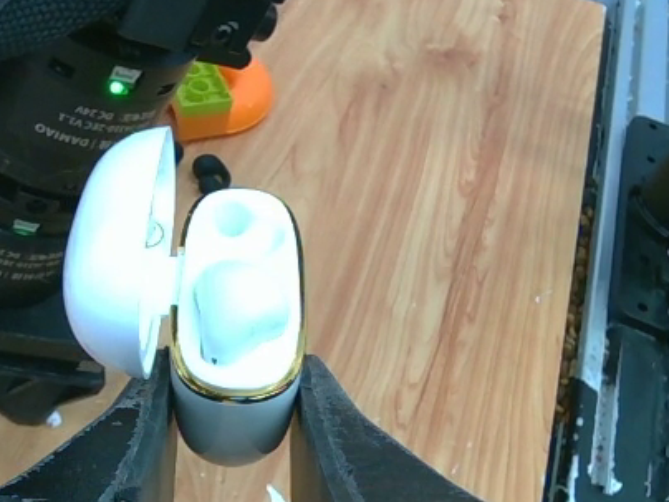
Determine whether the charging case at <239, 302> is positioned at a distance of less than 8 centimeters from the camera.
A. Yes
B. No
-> B
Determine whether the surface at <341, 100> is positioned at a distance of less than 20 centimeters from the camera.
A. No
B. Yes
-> A
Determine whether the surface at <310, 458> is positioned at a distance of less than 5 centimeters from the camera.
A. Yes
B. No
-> B
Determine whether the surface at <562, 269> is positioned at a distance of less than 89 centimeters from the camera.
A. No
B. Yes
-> B
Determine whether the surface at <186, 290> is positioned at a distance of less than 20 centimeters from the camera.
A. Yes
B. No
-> A
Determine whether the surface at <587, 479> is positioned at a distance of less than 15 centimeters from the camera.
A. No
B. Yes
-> A
